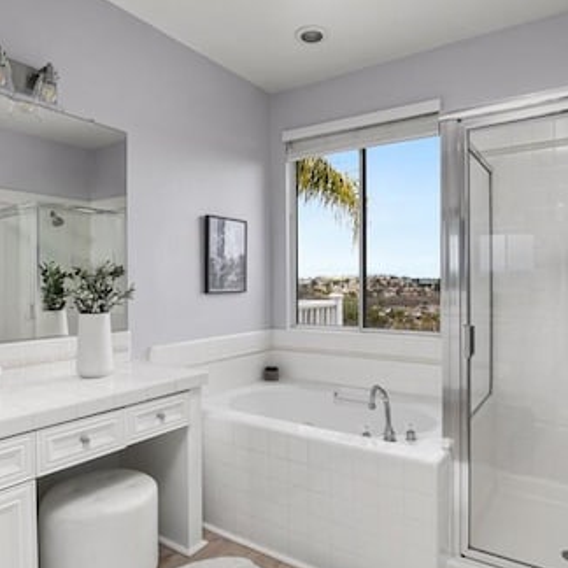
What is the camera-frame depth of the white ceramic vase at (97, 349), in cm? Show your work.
Edge pixels: (93, 313), (95, 378)
Actual size parallel to the image plane: about 28.0 cm
Size in pixels = sqrt((95 - 93)^2 + (378 - 313)^2) = 65 px
Focal length: about 480 px
Distance = focal length * actual size / size in pixels = 480 * 28.0 / 65 = 206.8 cm
